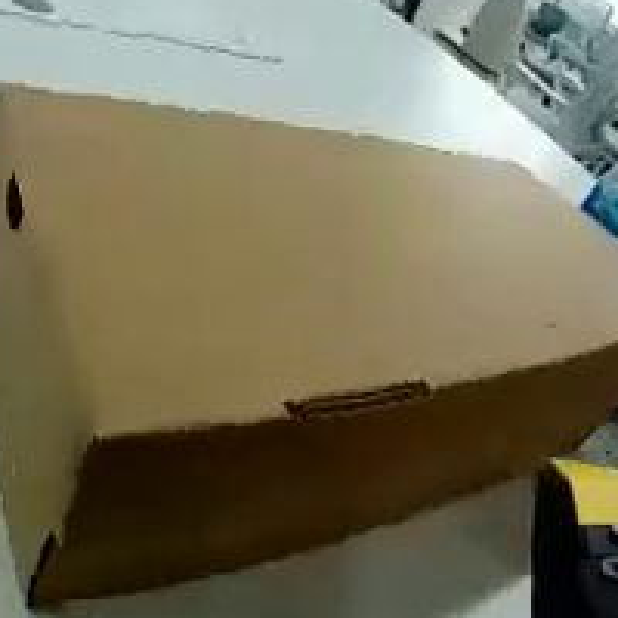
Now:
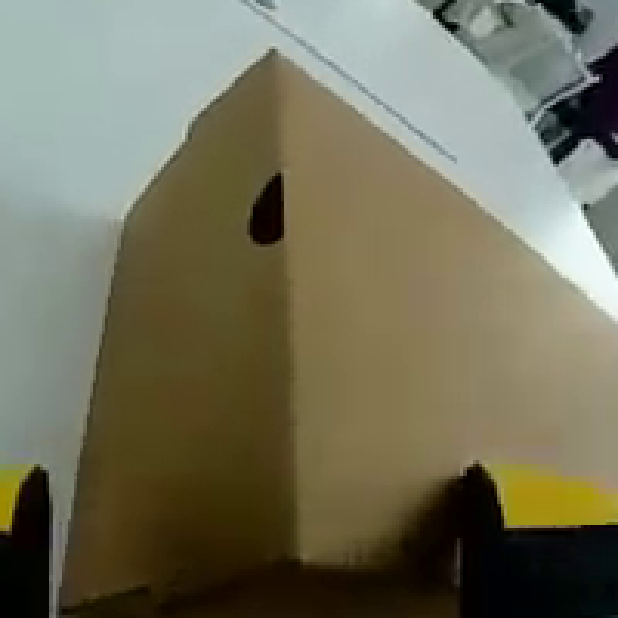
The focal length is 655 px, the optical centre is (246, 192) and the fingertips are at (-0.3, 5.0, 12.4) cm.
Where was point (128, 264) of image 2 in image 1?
out of view
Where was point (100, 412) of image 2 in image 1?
out of view
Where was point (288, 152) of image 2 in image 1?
[16, 153]
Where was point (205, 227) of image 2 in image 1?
out of view
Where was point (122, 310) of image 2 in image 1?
out of view
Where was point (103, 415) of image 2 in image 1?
out of view
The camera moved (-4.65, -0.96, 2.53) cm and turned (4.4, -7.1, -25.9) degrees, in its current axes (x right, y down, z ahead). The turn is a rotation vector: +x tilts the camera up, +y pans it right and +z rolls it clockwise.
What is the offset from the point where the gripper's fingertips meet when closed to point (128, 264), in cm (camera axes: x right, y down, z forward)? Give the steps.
In image 1: out of view, so can't triangulate
Estimated depth ≈ 22.1 cm
Right of the camera = (x - centre x) × depth / focal length = (128 - 246) × 22.1 / 655 = -4.0 cm
Down from the camera = (y - centre y) × depth / focal length = (264 - 192) × 22.1 / 655 = 2.4 cm
Offset = (right, down, depth) - fingertips = (-4.0, 2.4, 22.1) - (-0.3, 5.0, 12.4) = (-3.7, -2.6, 9.7) cm
If I closed now, would that point be between the fingertips? no
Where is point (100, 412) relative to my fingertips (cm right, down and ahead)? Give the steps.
In image 1: out of view, so can't triangulate
Estimated depth ≈ 17.7 cm
Right of the camera ≈ -4.2 cm
Down from the camera ≈ 6.3 cm
Offset = (right, down, depth) - fingertips = (-4.2, 6.3, 17.7) - (-0.3, 5.0, 12.4) = (-3.9, 1.3, 5.3) cm
If I closed now, would that point be between the fingertips? no
